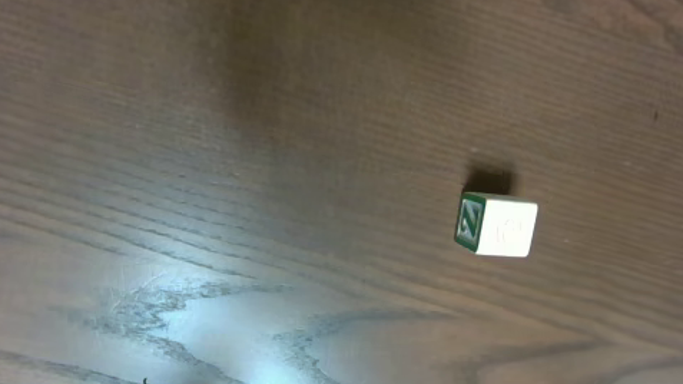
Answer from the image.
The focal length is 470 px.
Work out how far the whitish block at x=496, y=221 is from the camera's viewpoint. Maybe 0.240 metres.
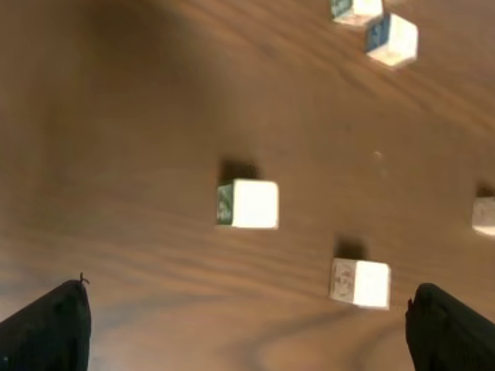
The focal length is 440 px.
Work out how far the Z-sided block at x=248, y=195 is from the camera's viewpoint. Maybe 0.282 metres.
